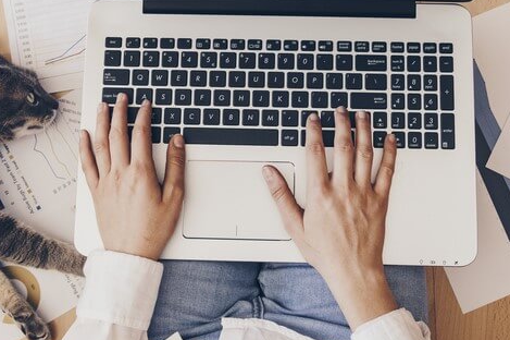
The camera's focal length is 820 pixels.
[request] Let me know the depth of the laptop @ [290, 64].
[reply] 79.1 cm, roughly.
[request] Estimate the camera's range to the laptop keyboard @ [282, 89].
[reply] Somewhere near 78.8 cm.
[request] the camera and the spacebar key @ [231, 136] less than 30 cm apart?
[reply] nope
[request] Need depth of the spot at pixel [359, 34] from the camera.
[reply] Approximately 79.3 cm.
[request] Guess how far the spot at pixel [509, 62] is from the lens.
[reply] About 91.7 cm from the camera.
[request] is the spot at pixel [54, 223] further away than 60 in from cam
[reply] nope
